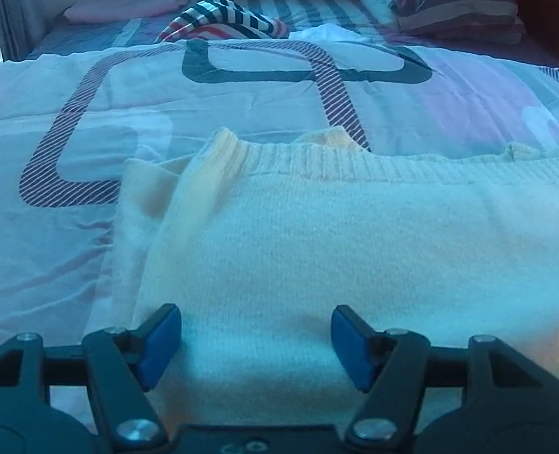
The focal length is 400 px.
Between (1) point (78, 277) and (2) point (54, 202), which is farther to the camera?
(2) point (54, 202)

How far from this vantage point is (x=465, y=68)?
0.386m

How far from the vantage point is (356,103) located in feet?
1.062

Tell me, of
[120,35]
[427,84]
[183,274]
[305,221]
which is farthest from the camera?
[120,35]

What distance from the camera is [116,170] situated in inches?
10.15

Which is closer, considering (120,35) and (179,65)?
(179,65)

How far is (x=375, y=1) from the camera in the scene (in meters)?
1.292

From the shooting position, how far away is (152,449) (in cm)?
5.6

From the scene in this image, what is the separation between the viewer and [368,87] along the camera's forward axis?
345mm

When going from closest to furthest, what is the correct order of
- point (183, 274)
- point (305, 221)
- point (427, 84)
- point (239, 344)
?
point (239, 344)
point (183, 274)
point (305, 221)
point (427, 84)

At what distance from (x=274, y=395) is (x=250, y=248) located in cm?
7.4

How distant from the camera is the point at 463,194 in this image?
22.1cm

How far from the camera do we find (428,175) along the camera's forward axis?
239 millimetres

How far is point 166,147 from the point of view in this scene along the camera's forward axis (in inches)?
10.93

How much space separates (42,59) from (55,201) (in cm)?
29.1

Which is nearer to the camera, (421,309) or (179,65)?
(421,309)

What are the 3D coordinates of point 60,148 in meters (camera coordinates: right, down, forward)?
(-0.170, -0.061, 0.275)

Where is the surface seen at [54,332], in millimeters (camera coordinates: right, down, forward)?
(-111, 53, 171)

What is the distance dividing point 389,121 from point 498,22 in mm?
1193

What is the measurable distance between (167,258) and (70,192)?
11.1 cm

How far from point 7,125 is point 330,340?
336 millimetres

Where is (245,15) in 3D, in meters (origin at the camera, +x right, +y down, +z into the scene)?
(-0.071, -0.467, 0.796)

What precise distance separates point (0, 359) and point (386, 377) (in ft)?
0.296
